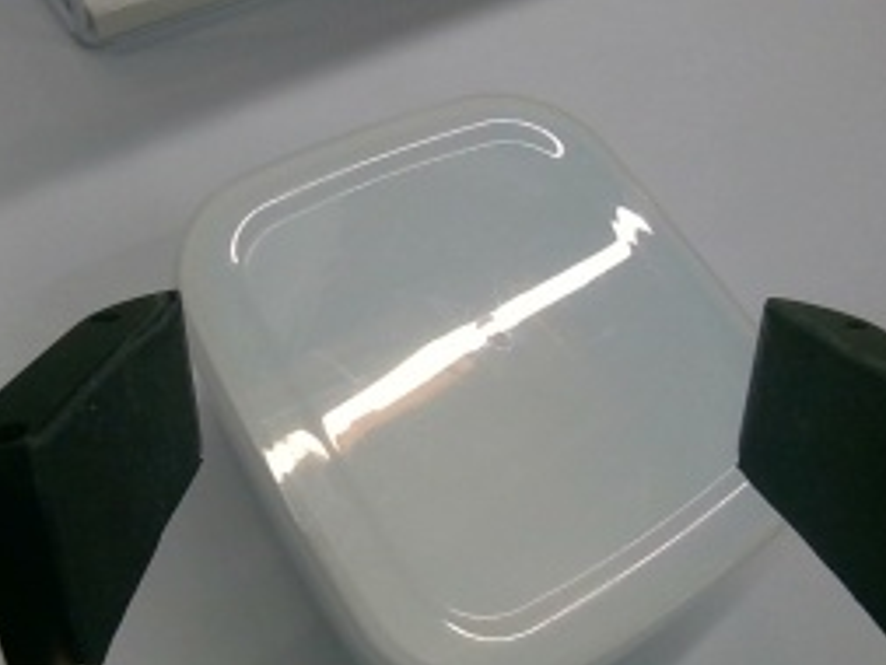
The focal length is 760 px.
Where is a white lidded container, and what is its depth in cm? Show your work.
Location: (467, 397)
Opposite edges: (354, 134), (635, 642)
Apparent span = sqrt((635 - 354)^2 + (642 - 134)^2) = 581 px
Actual span ≈ 12.2 cm
Distance from the camera = focal length * actual span / apparent span = 760 * 12.2 / 581 = 16.0 cm
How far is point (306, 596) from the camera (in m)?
0.191
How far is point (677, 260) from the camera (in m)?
0.176
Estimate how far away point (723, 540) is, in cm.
14.7
